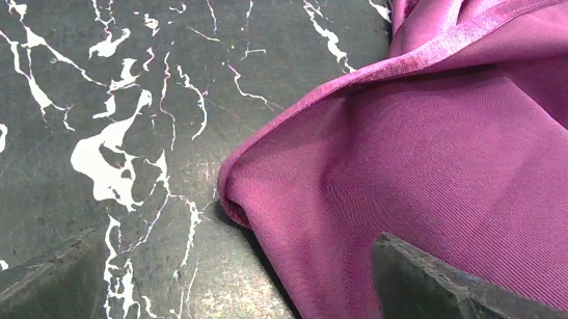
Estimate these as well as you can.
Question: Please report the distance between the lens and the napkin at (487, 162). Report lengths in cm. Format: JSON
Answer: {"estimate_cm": 13.2}

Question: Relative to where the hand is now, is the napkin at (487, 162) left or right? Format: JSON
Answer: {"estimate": "right"}

